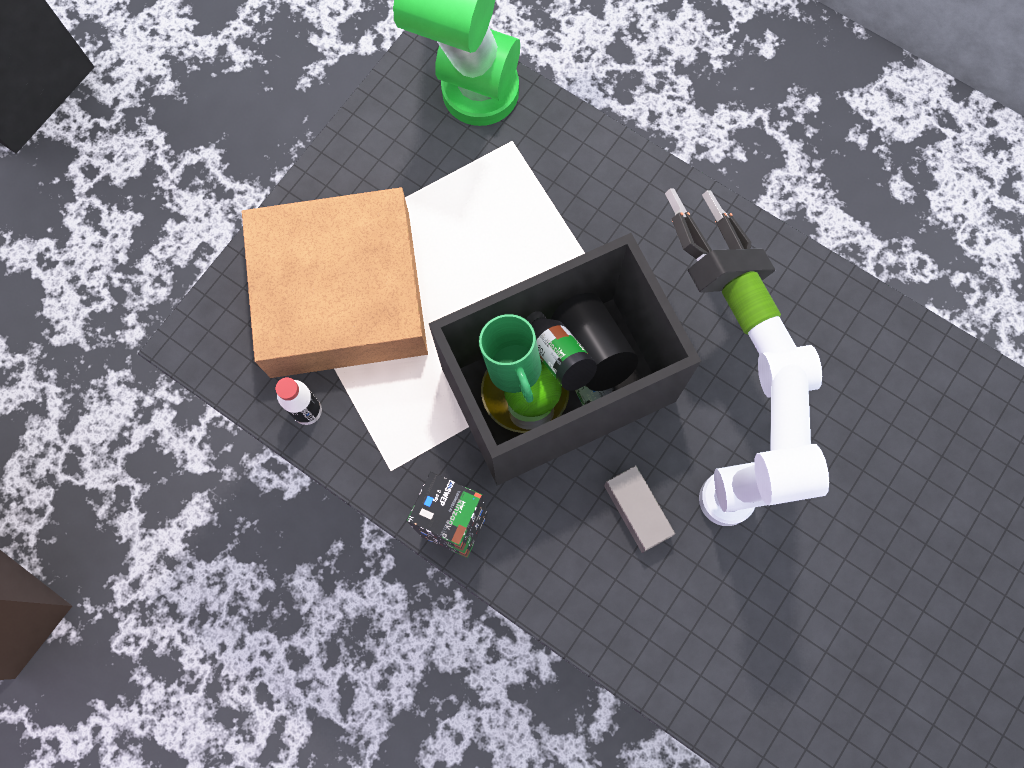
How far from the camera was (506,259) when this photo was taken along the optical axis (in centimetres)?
154.4

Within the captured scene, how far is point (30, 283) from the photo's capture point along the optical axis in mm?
2494

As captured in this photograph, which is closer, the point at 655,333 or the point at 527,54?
the point at 655,333

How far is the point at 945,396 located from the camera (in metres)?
1.478

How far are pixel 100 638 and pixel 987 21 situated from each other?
101.98 inches

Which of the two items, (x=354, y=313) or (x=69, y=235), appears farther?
(x=69, y=235)

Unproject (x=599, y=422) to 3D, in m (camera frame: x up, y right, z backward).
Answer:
(-0.053, 0.121, -1.348)

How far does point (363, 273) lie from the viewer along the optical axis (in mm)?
1441

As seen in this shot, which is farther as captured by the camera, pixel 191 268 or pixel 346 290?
pixel 191 268

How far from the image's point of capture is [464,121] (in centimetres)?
159.9

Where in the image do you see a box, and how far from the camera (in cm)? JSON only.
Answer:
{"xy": [333, 283], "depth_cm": 143.8}

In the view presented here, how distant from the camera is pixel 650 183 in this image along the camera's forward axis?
1576 mm

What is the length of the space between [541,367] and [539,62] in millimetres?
1524

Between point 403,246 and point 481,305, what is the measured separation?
0.737 feet

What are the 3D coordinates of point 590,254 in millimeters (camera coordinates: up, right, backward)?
(174, 105, -1309)

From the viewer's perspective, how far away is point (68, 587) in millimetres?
2295

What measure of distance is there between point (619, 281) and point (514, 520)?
0.385 metres

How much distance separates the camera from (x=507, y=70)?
151.4 cm
